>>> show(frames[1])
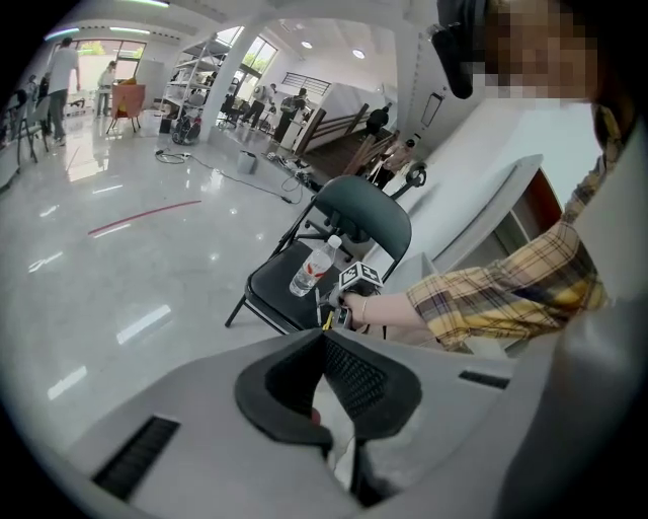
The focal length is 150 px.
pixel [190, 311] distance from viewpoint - 0.551 m
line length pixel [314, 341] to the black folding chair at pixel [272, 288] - 0.366 m
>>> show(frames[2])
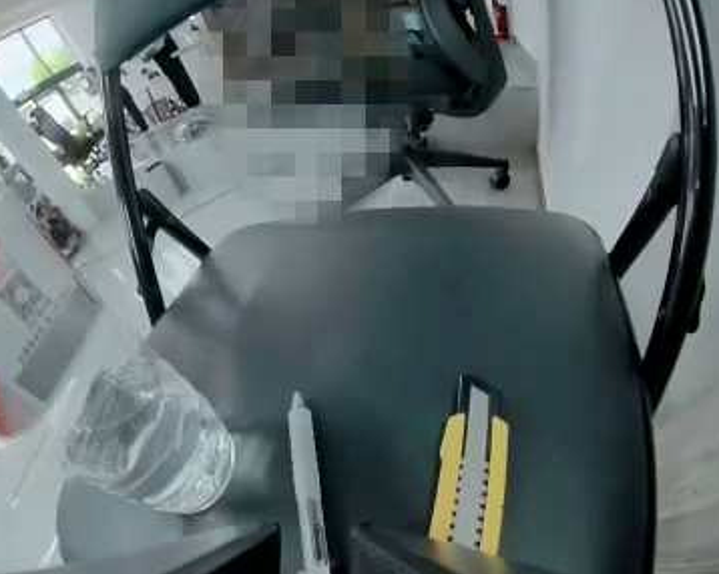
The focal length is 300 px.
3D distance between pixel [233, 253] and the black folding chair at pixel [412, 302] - 0.198 m
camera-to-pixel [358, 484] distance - 0.123 m
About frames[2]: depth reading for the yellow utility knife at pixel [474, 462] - 0.119 m
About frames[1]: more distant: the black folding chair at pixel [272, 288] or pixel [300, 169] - Pixel [300, 169]
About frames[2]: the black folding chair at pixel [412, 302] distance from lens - 0.202 m
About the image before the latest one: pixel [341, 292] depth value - 0.354 m
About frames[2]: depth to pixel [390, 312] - 0.199 m
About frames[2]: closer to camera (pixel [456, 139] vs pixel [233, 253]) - Pixel [233, 253]
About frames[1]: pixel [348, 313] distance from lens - 0.322 m
